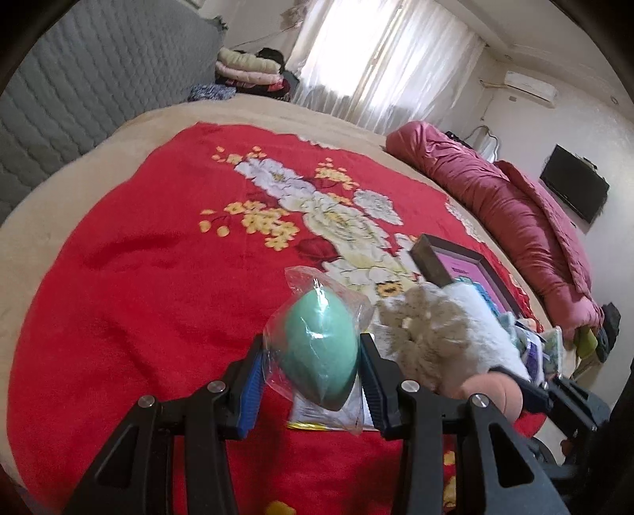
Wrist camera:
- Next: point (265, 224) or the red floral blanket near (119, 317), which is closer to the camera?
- the red floral blanket near (119, 317)
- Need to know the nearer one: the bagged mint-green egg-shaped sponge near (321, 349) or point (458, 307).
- the bagged mint-green egg-shaped sponge near (321, 349)
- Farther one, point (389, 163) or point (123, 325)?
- point (389, 163)
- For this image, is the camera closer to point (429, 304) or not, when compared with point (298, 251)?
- yep
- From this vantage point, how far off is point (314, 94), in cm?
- 213.6 cm
